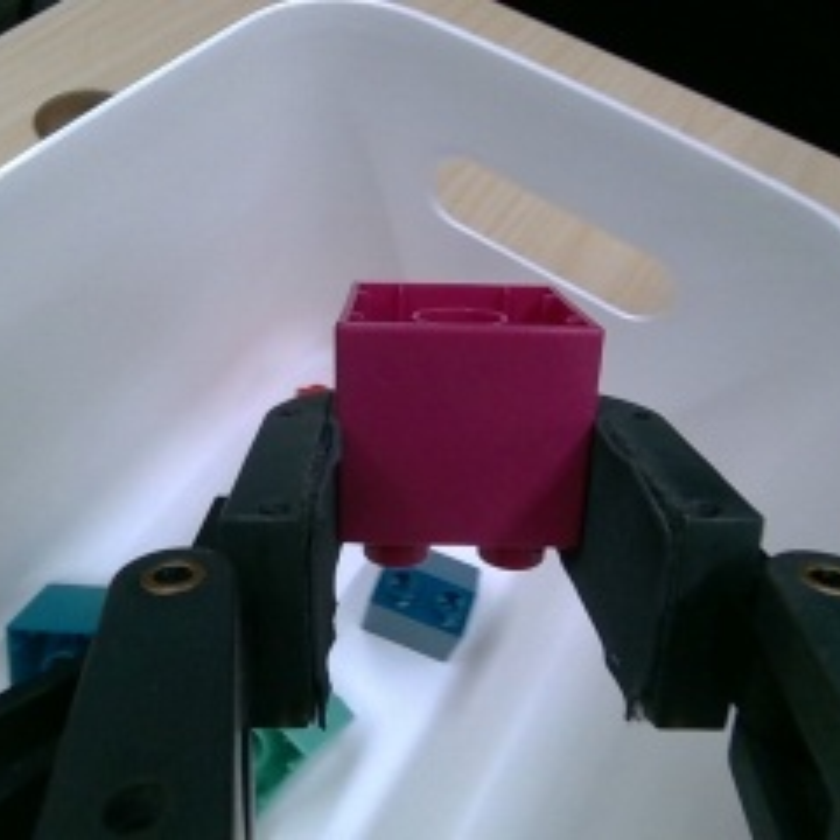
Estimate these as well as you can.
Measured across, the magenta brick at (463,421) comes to 0.028 metres.
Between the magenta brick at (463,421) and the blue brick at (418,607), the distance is 0.165 metres.
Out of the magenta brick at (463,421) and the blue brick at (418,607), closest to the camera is the magenta brick.
